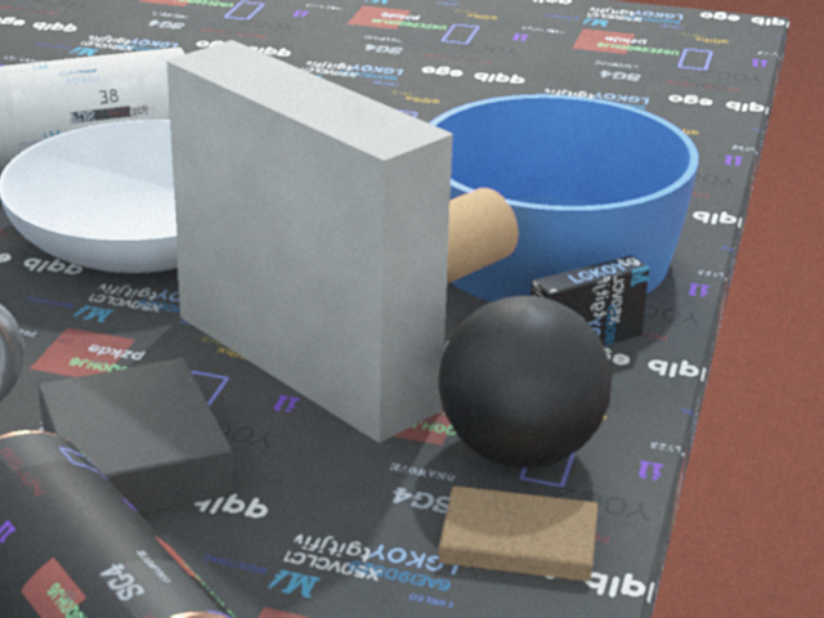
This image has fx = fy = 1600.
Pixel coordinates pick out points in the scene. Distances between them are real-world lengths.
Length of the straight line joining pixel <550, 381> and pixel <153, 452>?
15 centimeters.
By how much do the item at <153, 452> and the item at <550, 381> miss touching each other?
8 centimeters.
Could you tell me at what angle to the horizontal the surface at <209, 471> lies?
90 deg.
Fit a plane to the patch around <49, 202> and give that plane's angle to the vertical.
53 deg.
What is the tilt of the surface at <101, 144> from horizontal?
68 deg.
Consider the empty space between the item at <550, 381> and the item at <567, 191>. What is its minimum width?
8 centimeters.
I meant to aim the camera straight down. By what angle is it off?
60 deg.
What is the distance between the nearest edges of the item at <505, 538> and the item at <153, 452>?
8 centimeters.
